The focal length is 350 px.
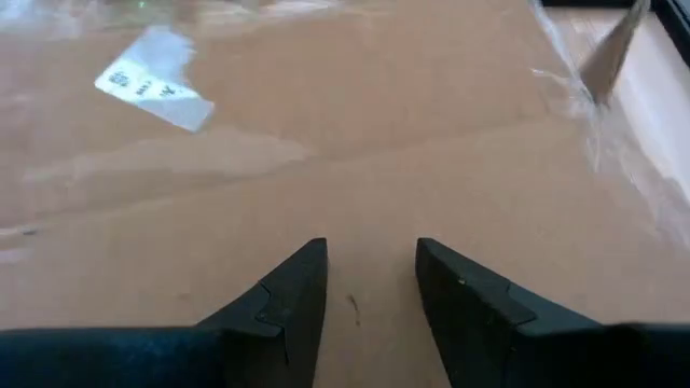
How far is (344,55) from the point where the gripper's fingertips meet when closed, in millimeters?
106

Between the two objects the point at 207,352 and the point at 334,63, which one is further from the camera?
the point at 334,63

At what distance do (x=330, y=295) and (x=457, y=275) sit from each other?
0.052 metres

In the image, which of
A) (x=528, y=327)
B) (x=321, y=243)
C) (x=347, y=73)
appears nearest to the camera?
(x=528, y=327)

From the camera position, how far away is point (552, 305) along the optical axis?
0.065 meters

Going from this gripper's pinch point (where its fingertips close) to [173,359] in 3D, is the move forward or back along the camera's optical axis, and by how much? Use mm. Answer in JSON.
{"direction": "back", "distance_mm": 74}

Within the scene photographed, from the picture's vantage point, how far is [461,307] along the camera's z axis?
7.5 cm

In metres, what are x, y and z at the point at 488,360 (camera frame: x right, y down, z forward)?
(0.028, 0.031, 0.065)

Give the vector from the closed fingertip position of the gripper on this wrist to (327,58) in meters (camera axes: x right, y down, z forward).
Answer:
(-0.018, -0.085, 0.060)

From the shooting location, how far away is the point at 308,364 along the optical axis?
7.7 centimetres

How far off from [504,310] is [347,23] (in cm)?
16.1

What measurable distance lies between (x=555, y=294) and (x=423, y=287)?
0.058 metres

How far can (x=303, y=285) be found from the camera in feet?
0.238

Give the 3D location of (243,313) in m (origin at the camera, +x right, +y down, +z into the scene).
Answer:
(-0.018, 0.021, 0.061)

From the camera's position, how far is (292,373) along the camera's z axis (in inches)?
2.47

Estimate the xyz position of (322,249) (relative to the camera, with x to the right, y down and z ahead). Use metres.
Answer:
(-0.005, 0.015, 0.097)

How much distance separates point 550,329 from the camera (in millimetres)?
56

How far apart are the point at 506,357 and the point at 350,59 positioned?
145 millimetres

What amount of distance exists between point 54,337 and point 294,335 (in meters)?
0.037

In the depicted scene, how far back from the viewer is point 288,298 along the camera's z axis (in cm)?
6.7

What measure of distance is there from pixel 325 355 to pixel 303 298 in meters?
0.049

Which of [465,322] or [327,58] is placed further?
[327,58]

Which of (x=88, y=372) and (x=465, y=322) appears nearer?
(x=88, y=372)

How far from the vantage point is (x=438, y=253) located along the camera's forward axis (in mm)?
91

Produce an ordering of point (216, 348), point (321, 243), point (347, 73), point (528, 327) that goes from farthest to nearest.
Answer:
point (347, 73)
point (321, 243)
point (528, 327)
point (216, 348)

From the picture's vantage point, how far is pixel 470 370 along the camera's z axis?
0.239 feet

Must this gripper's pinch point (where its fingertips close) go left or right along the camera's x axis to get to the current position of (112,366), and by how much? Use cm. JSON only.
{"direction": "left", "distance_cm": 3.4}
